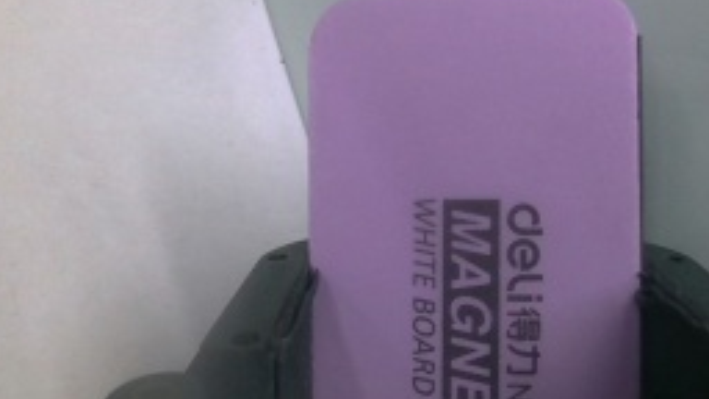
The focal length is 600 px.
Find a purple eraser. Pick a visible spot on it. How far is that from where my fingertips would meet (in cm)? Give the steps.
Where the fingertips would meet: pixel (462, 284), depth ≈ 11.2 cm
Purple eraser: pixel (474, 84), depth ≈ 8.1 cm
Ahead = object depth - fingertip depth = 8.1 - 11.2 = -3.1 cm
Right of the fingertips ≈ -0.1 cm
Down from the fingertips ≈ -2.9 cm
Straight-line distance = √(ahead² + right² + down²) = √((-3.1)² + (-0.1)² + (-2.9)²) = 4.2 cm
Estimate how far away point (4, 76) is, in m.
0.150
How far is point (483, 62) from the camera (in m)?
0.081
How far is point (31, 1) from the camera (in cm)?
16.2
